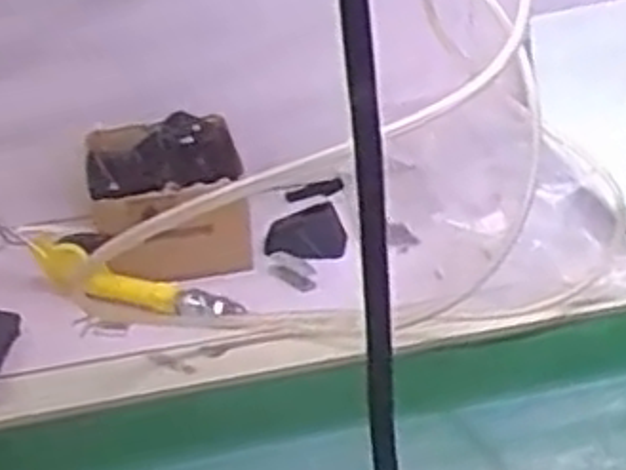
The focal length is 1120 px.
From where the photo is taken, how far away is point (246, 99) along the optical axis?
1068 millimetres

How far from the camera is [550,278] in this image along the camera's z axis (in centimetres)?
84.2

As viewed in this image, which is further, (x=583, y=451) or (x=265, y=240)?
(x=265, y=240)

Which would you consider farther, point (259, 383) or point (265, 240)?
point (265, 240)

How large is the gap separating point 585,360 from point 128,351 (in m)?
0.34

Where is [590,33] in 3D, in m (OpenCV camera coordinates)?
(0.263, -0.191, 1.038)

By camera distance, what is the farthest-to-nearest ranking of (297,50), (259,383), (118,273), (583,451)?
(297,50) → (118,273) → (259,383) → (583,451)

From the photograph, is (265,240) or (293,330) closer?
(293,330)

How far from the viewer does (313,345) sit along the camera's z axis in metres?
0.82

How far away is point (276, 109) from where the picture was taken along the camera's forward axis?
1.08 m

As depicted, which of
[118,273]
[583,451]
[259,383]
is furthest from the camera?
[118,273]

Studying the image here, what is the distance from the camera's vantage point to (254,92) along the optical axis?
3.484 feet

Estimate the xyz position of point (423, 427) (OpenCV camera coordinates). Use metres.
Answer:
(0.074, 0.128, 0.752)

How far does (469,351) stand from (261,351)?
15.2cm

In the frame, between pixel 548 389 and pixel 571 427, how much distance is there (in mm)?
43

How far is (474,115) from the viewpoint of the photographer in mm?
1010

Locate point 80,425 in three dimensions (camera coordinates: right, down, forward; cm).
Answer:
(-15.6, 12.8, 77.1)

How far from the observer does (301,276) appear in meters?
0.91

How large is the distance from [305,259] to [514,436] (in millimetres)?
257

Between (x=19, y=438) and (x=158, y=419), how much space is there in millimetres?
92

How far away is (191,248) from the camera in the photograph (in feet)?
3.01

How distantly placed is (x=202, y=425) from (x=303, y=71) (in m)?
0.40

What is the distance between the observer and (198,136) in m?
0.95
